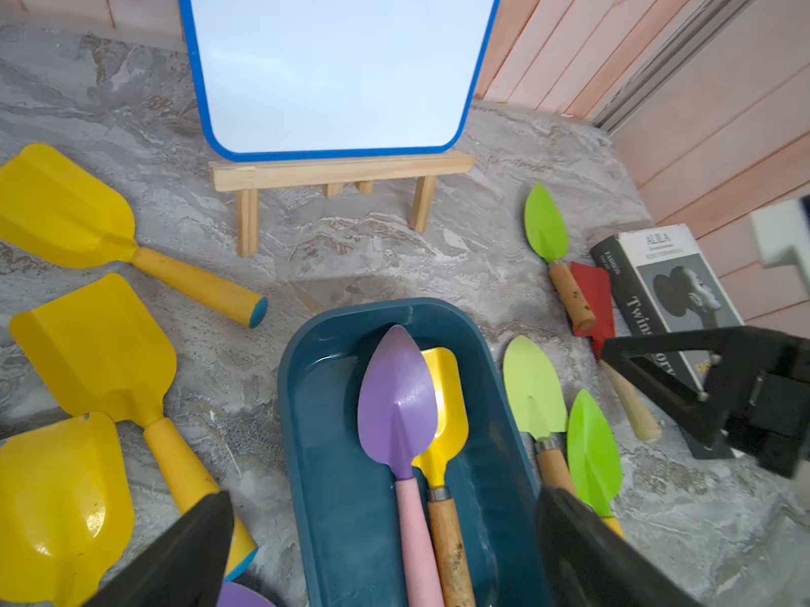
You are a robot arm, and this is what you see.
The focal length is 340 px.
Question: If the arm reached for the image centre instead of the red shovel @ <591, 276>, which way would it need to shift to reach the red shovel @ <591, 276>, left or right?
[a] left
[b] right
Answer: b

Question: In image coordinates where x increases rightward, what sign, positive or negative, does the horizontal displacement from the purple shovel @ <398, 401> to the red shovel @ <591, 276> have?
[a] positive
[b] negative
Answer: a

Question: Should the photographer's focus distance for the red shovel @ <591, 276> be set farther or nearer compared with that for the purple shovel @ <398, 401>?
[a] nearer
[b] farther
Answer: b

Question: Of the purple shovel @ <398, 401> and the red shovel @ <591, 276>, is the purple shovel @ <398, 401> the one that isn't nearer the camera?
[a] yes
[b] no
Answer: b

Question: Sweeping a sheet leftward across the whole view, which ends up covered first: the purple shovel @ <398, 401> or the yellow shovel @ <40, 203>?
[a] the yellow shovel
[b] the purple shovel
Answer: b

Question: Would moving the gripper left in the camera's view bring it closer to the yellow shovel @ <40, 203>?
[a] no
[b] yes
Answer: b

